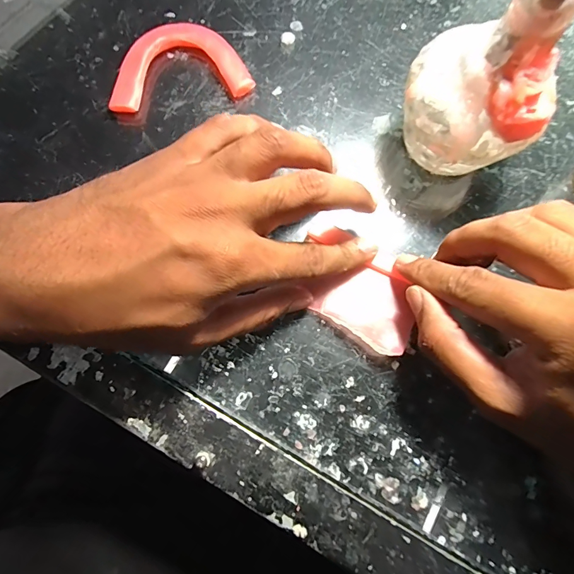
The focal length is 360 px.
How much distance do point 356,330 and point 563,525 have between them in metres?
0.145

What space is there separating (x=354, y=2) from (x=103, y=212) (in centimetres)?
24.1

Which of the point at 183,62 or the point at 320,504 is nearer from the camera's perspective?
the point at 320,504

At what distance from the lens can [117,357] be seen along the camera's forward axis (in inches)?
7.84

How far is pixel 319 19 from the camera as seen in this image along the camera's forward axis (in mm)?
251

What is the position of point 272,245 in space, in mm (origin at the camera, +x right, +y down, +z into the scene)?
(-6, -19, 162)

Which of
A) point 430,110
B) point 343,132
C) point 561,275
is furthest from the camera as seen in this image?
point 343,132

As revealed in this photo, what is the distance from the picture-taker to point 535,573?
0.595 ft

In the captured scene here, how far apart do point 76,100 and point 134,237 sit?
0.156 meters

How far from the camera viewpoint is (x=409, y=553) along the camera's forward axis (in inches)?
7.17

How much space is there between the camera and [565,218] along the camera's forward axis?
150 mm

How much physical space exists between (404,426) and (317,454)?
0.050 metres

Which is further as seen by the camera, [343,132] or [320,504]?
[343,132]

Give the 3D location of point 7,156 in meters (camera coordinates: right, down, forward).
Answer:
(-0.173, -0.081, 0.222)

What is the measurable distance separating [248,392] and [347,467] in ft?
0.214

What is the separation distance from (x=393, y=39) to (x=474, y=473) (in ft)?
0.918

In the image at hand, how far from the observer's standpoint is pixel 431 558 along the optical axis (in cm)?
18.2

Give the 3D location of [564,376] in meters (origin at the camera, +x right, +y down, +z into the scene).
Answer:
(0.099, 0.032, 0.128)

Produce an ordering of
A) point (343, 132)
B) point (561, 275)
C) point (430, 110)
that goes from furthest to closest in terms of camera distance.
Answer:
point (343, 132) → point (430, 110) → point (561, 275)

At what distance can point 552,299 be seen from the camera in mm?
132

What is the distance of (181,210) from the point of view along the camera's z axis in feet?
0.471

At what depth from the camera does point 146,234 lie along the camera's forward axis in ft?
0.453

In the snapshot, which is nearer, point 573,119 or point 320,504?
point 320,504
